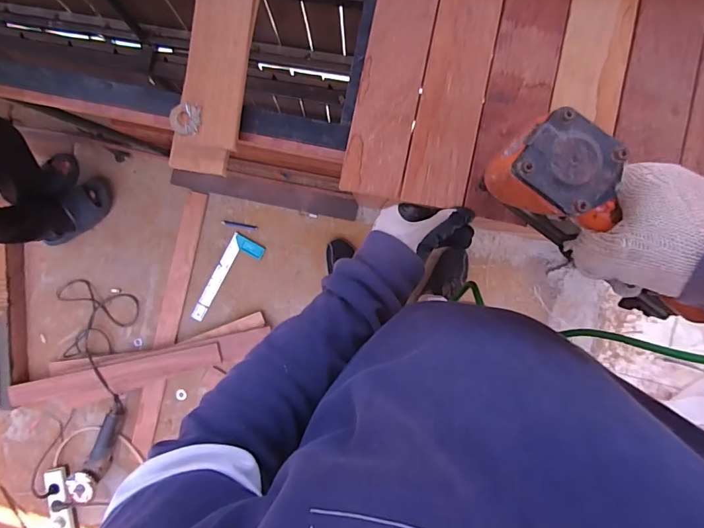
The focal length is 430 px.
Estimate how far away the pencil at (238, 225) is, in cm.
134.9
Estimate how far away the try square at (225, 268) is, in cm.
134.9
